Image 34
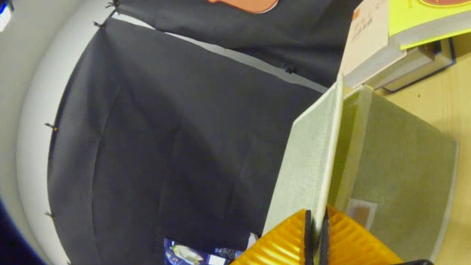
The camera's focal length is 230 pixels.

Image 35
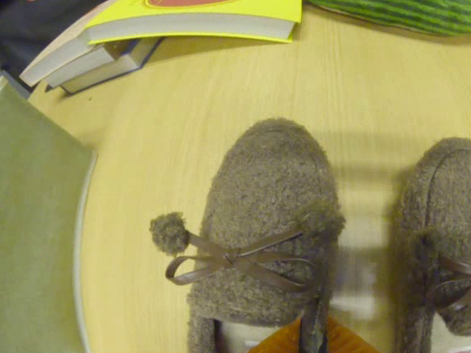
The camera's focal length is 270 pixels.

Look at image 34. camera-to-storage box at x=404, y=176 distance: 0.16m
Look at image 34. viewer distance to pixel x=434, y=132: 0.18m
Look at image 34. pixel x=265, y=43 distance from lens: 0.88m
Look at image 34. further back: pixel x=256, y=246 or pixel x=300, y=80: Pixel x=300, y=80
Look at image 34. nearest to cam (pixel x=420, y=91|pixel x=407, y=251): Pixel x=407, y=251
